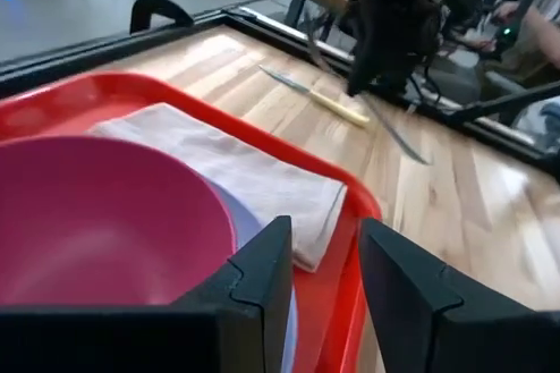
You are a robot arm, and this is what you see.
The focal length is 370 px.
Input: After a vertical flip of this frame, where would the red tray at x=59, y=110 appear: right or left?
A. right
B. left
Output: B.
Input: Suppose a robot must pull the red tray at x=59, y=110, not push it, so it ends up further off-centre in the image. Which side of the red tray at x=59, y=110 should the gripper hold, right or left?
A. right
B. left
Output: B.
